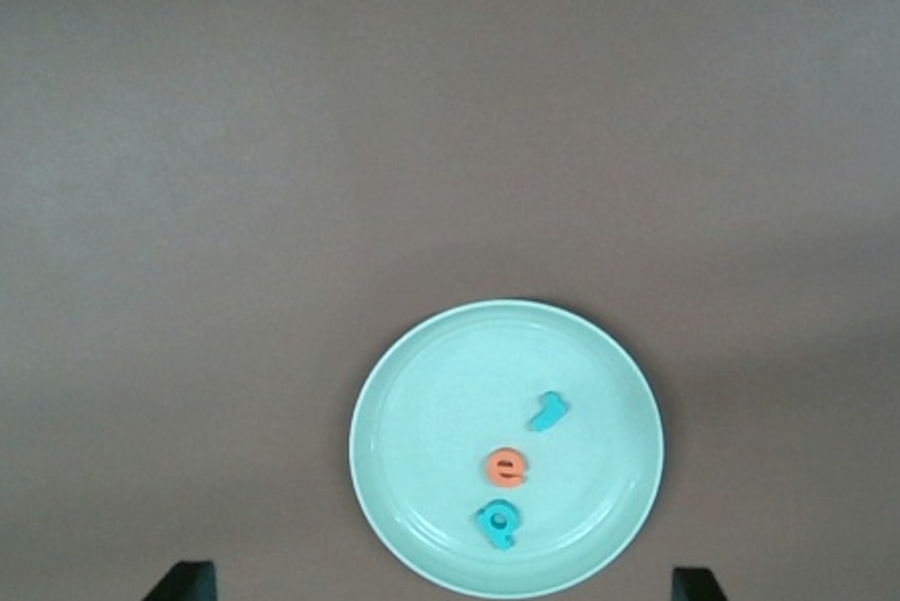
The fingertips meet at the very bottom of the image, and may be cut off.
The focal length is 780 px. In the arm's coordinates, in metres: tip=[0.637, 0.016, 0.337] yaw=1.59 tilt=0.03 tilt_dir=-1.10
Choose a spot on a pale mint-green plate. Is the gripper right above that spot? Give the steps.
Pale mint-green plate: at (450, 398)
Spot straight below the gripper: (494, 329)
Offset right in the picture ≈ -0.029 m
Offset up in the picture ≈ -0.045 m
Picture right, in the arm's axes = (cos(yaw), sin(yaw)) = (cos(1.59), sin(1.59)) = (-0.019, 1.000)
Picture up, in the arm's axes = (-sin(yaw), cos(yaw)) = (-1.000, -0.019)
Move = offset right × picture right + offset up × picture up = -0.029 × (-0.019, 1.000) + (-0.045) × (-1.000, -0.019) = (0.046, -0.028) m
Target = tip + move = (0.637, 0.016) + (0.046, -0.028) = (0.683, -0.012) m
Length of the move = √(0.046² + (-0.028)²) = 0.054 m
Lined up (within 0.02 m)? 0.054 ≥ 0.02, so no
